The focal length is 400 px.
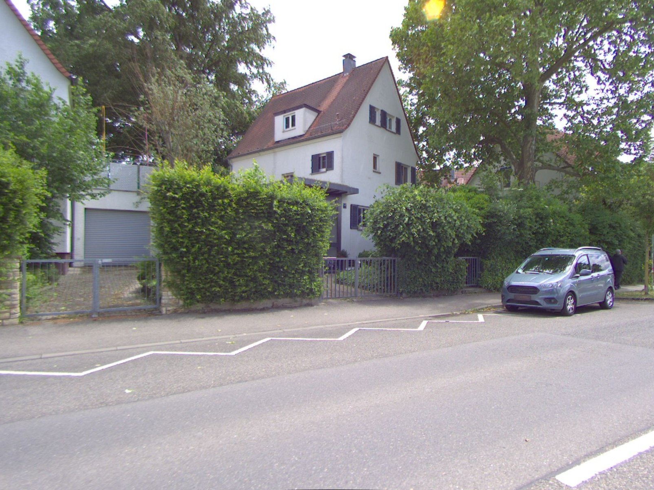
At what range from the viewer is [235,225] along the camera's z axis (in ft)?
31.0

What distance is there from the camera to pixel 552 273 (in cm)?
1028

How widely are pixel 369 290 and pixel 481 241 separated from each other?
17.1 feet

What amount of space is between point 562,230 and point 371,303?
10.1m

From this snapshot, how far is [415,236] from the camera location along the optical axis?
12.0m

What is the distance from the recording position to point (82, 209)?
55.1 ft

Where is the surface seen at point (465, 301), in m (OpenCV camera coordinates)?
(4.13, 1.61, 11.87)

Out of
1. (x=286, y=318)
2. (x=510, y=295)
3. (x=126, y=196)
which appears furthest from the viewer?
(x=126, y=196)

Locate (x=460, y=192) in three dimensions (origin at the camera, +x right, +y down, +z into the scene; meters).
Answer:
(5.14, -1.92, 15.35)

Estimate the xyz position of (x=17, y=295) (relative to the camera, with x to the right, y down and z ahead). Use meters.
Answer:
(-5.93, 0.92, 7.84)

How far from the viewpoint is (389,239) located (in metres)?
12.5

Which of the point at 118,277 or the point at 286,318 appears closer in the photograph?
the point at 286,318

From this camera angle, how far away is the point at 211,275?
30.5 feet

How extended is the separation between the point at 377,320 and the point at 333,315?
3.41ft

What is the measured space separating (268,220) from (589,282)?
28.8ft

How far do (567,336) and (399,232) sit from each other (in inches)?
218

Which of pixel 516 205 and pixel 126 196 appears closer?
pixel 516 205

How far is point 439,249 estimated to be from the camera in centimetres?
1282

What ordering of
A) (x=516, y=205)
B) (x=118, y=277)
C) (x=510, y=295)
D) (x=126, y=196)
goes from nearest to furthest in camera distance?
(x=510, y=295) → (x=118, y=277) → (x=516, y=205) → (x=126, y=196)

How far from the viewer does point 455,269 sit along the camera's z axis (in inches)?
533

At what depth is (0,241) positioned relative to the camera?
7.38m

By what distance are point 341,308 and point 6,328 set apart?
6845 mm

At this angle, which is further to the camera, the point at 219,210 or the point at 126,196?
the point at 126,196
